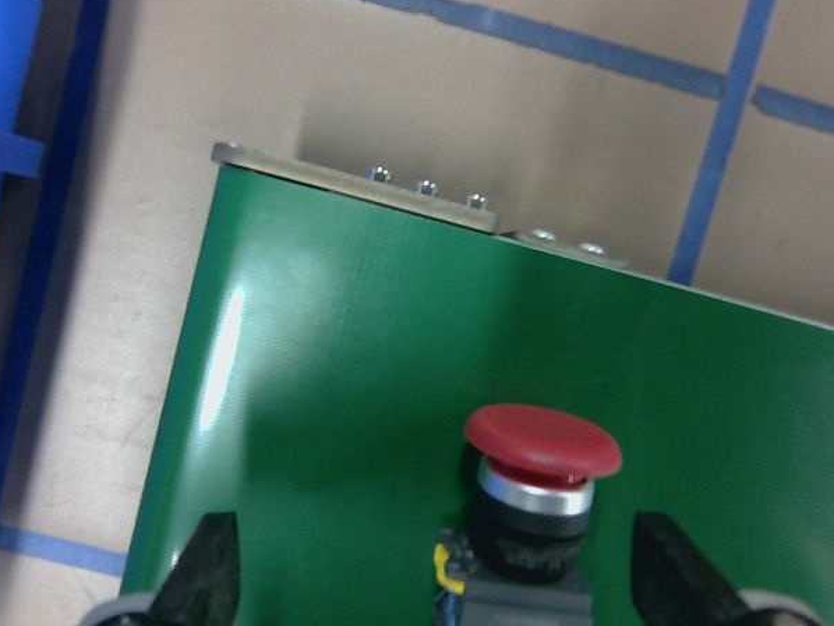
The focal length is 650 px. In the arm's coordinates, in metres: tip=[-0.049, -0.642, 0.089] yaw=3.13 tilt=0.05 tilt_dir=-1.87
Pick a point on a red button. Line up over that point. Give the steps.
Red button: at (532, 438)
Going straight down, the gripper lands at: (434, 492)
Error right in the picture ≈ 0.025 m
Error up in the picture ≈ 0.019 m
Picture right, in the arm's axes = (cos(yaw), sin(yaw)) = (cos(3.13), sin(3.13)) = (-1.000, 0.012)
Picture up, in the arm's axes = (-sin(yaw), cos(yaw)) = (-0.012, -1.000)
Move = error right × picture right + error up × picture up = 0.025 × (-1.000, 0.012) + 0.019 × (-0.012, -1.000) = (-0.025, -0.019) m
Target = tip + move = (-0.049, -0.642) + (-0.025, -0.019) = (-0.074, -0.661) m
Length of the move = √((-0.025)² + (-0.019)²) = 0.031 m
Lined up already (within 0.02 m)? 0.031 ≥ 0.02, so no
